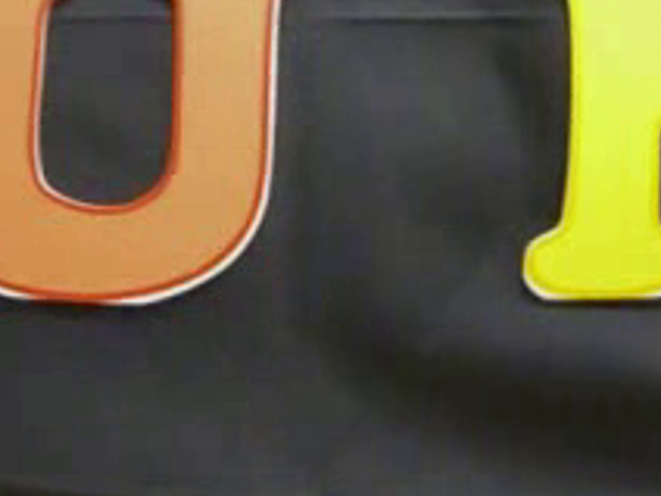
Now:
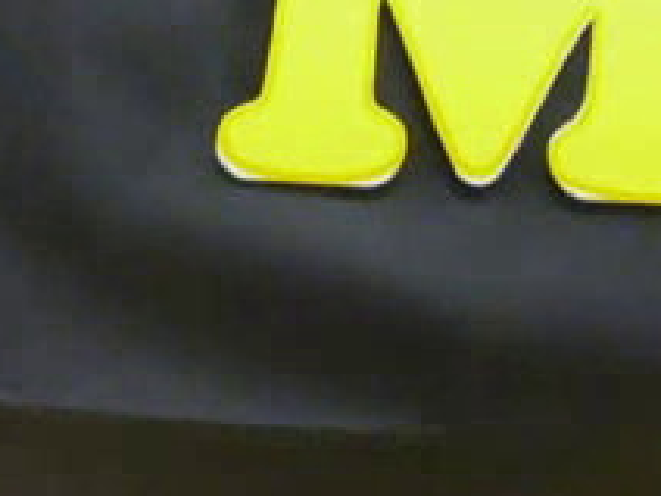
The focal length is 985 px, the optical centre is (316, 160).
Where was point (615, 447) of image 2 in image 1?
out of view
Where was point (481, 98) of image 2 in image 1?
out of view
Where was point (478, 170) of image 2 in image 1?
out of view
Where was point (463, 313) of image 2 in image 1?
out of view
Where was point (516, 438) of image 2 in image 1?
out of view
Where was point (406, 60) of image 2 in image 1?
out of view
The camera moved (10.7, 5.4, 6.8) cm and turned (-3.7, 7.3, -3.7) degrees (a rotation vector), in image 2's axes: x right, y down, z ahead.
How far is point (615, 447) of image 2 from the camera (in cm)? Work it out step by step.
Match in image 1: out of view, so can't triangulate
Depth ≈ 57.3 cm
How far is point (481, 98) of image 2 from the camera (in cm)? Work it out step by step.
Match in image 1: out of view, so can't triangulate
Depth ≈ 54.9 cm
